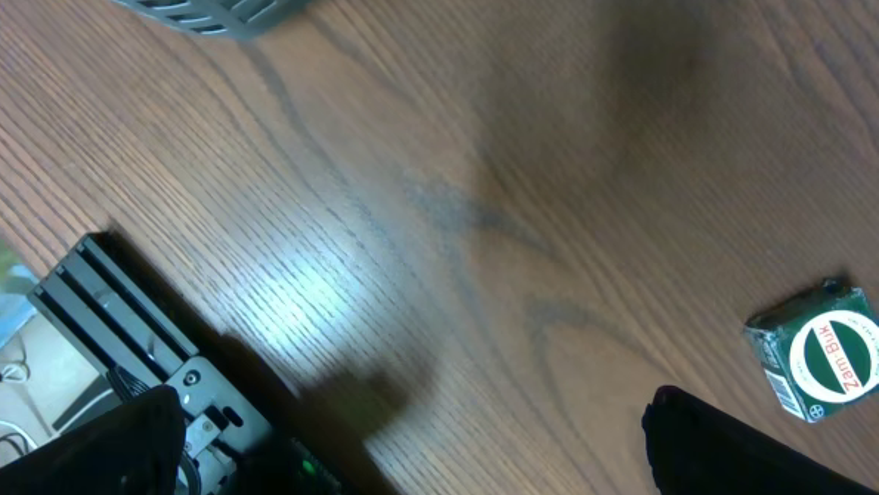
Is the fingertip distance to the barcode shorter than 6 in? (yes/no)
no
